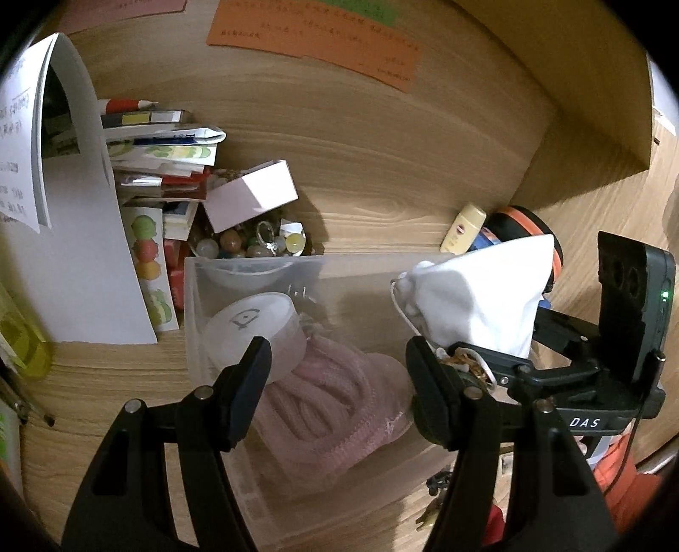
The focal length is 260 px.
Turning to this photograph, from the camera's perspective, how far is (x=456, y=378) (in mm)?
82

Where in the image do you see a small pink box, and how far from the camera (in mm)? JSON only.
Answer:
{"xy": [251, 195], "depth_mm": 182}

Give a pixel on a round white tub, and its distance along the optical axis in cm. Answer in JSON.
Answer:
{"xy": [251, 323], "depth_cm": 14.7}

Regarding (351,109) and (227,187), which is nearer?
(227,187)

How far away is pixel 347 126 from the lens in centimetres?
23.8

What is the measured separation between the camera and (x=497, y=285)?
12.0 cm

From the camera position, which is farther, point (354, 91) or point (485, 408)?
point (354, 91)

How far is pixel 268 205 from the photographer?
19.1cm

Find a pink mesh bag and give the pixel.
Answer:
(331, 395)

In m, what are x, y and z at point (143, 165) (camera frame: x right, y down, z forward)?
(-0.102, -0.056, 0.098)

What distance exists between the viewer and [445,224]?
0.399 meters

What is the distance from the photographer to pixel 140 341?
159 mm

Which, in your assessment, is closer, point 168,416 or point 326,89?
point 168,416

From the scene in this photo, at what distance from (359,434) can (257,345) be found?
0.210 feet

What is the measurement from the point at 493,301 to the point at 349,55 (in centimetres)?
23.9

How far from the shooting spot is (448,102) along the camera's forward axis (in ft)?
0.804

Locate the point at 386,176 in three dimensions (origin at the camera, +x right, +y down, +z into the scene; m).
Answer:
(0.057, -0.120, 0.298)

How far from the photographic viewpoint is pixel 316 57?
0.575 ft

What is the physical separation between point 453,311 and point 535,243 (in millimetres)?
60

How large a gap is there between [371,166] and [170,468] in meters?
0.339
